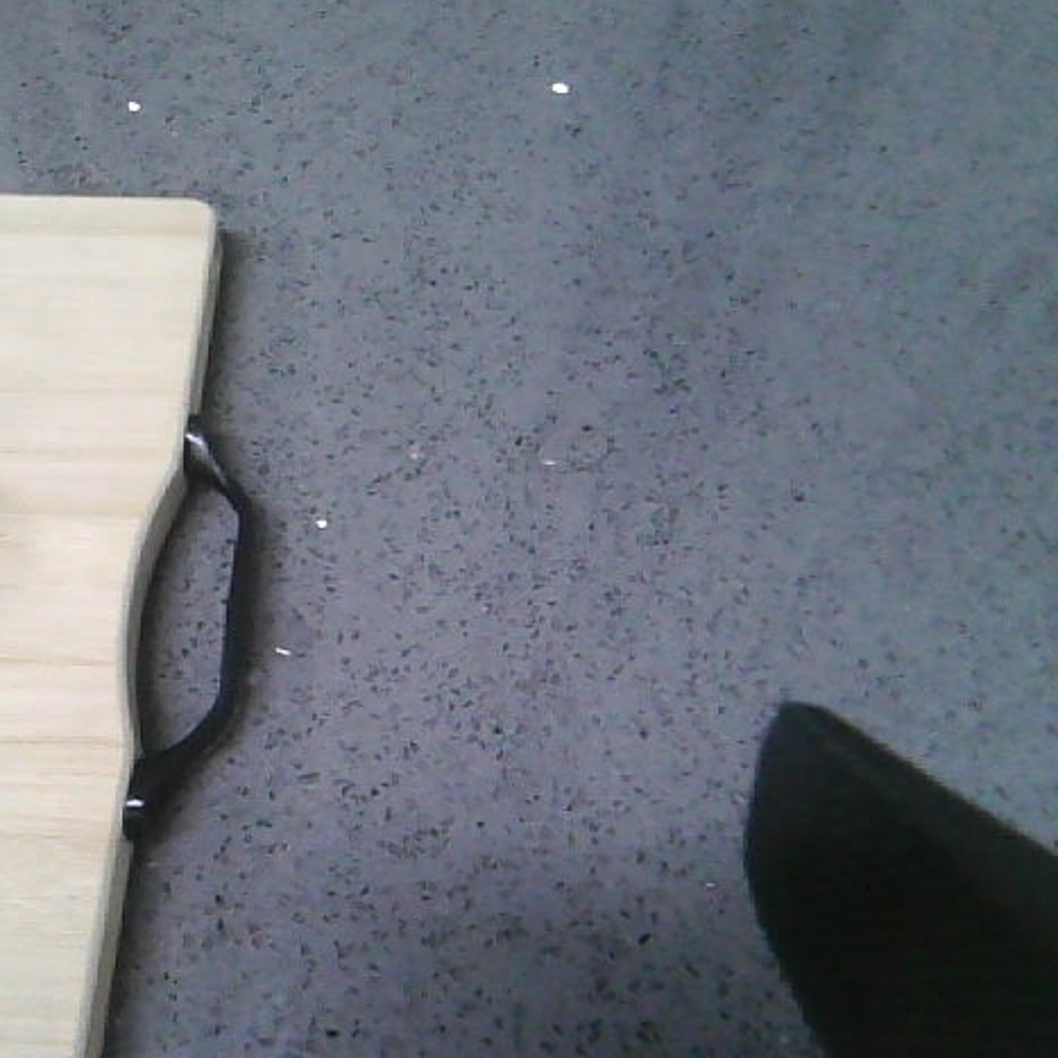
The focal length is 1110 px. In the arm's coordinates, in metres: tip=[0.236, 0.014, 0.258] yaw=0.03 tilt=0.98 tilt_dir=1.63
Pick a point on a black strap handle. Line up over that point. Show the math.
Black strap handle: pixel (159, 773)
Where the gripper would land: (416, 1041)
Error right in the image ≈ -0.055 m
Error up in the image ≈ 0.054 m
Image right, in the arm's axes = (cos(yaw), sin(yaw)) = (cos(0.03), sin(0.03)) = (1.000, 0.030)
Image up, in the arm's axes = (-sin(yaw), cos(yaw)) = (-0.030, 1.000)
Move = error right · image right + error up · image up = -0.055 · (1.000, 0.030) + 0.054 · (-0.030, 1.000) = (-0.057, 0.052) m
Target = tip + move = (0.236, 0.014) + (-0.057, 0.052) = (0.179, 0.066) m
Length of the move = √((-0.057)² + 0.052²) = 0.077 m
Lined up to begin with (within 0.02 m)? 0.077 ≥ 0.02, so no
